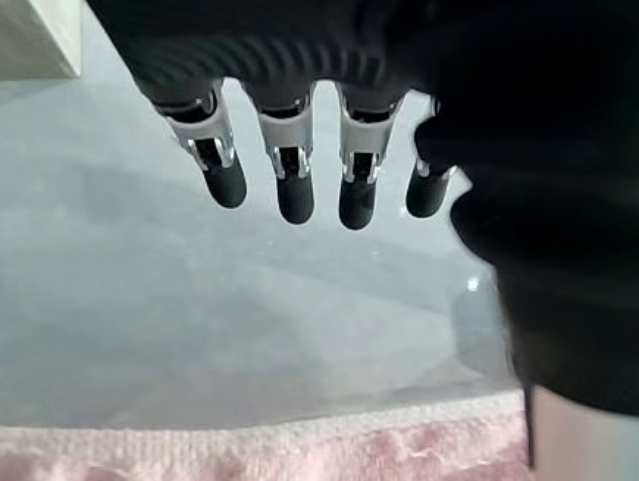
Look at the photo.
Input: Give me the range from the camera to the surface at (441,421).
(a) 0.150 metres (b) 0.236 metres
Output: (b)
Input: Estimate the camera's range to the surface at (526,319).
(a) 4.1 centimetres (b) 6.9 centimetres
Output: (b)
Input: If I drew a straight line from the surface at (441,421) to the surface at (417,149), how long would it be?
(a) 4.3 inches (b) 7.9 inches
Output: (b)
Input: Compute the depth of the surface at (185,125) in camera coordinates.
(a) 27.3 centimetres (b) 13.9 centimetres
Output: (b)
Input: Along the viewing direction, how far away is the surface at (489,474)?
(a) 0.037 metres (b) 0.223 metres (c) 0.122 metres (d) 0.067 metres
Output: (b)
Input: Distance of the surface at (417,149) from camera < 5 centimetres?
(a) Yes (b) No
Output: (b)
